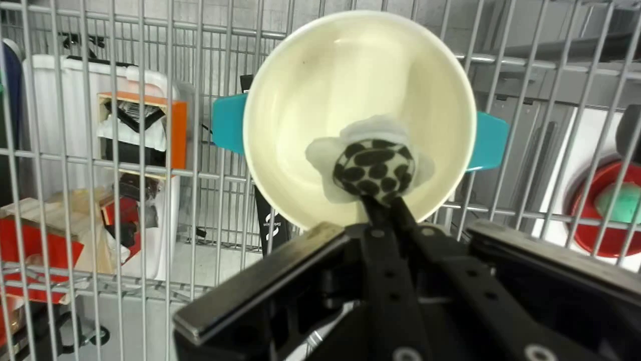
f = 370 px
Point <375, 198> nearer to the lens than point <381, 275>? True or false? false
Point <610, 318> nearer to the lens than point <362, 129>? True or false? true
Point <402, 318> nearer to the lens than point <96, 73>? True or false? true
Tell me the distance from the viewpoint to point <508, 330>. Answer in mm. A rough figure will do. That's 76 millimeters.
